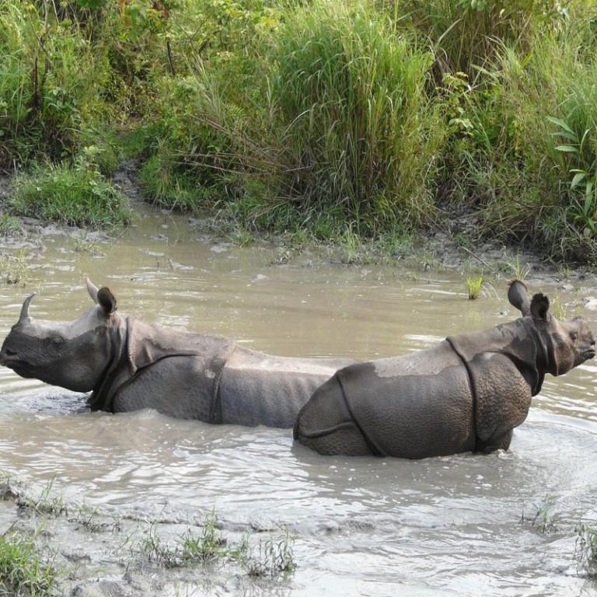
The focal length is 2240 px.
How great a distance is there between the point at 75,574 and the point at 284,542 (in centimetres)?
98

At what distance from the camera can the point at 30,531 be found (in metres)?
8.34

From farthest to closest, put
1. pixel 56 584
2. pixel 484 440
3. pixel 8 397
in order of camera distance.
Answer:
pixel 8 397 > pixel 484 440 > pixel 56 584

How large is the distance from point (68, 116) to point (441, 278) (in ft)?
20.8

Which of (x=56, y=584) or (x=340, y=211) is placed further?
(x=340, y=211)

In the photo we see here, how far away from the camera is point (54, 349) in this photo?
1169 centimetres

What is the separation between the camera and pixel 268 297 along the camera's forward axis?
17.7 m

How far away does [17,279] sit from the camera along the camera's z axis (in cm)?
1770

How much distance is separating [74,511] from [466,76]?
14.1 meters

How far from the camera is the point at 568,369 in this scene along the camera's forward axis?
10.7m

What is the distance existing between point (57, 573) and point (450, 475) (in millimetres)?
3060

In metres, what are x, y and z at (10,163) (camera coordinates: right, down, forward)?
(-3.06, -1.43, 23.81)

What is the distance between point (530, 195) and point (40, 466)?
11.0m

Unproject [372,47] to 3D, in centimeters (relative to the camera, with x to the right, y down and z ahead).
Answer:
(68, -231, 2061)

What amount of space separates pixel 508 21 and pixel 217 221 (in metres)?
3.57

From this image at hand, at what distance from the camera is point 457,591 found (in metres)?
7.75

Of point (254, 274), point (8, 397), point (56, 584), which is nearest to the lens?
point (56, 584)

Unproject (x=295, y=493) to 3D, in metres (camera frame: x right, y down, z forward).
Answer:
(-0.02, 0.84, 9.70)

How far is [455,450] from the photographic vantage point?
10.5 metres

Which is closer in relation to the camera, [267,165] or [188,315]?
[188,315]

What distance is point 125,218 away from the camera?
22312mm

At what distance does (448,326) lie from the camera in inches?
631

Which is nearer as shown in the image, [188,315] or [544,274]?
[188,315]
